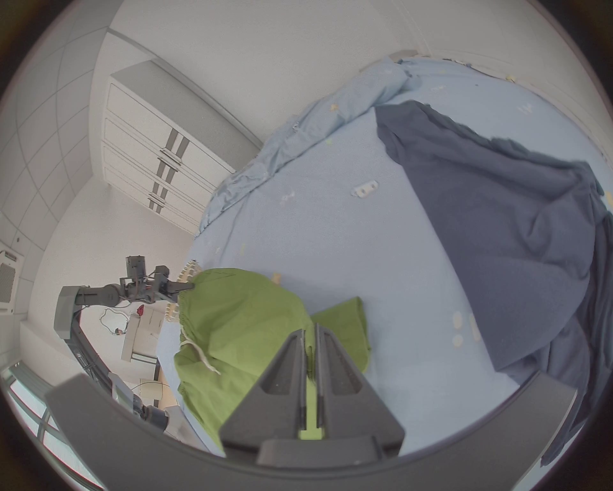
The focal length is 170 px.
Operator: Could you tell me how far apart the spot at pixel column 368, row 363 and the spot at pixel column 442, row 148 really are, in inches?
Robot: 11.8
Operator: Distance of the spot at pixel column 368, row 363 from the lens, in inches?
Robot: 5.8
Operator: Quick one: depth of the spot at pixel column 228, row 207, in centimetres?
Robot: 85.2
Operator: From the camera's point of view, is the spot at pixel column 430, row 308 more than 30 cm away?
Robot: no
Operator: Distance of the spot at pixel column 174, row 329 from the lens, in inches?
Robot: 24.7
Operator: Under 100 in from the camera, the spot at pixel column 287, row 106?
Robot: yes
